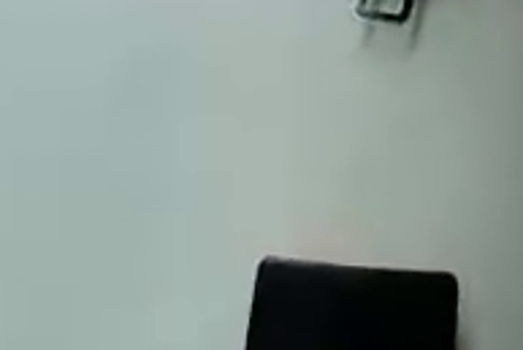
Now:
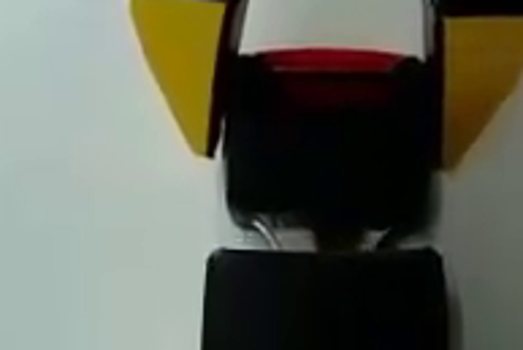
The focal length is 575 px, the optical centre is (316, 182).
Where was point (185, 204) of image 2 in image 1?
[238, 219]
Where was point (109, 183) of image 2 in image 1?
[172, 193]
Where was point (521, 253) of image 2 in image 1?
out of view
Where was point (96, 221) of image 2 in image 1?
[156, 226]
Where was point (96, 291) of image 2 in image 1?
[150, 288]
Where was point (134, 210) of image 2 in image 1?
[192, 219]
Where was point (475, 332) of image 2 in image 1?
out of view
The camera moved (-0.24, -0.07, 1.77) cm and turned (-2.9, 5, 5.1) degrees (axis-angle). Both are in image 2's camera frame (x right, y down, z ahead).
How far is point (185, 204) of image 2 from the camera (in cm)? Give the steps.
Match in image 1: (238, 219)
Lens distortion: small
Corrected for the turn = (238, 219) rotated by (2.9, -5, -5.1) degrees = (189, 199)
Parallax in y = 199 - 204 = -5 px, too small to triangulate
Depth by eye: about 14.8 cm
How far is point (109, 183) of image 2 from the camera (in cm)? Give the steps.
Match in image 1: (172, 193)
Lens distortion: too large to triangulate
Depth by eye: about 15.0 cm
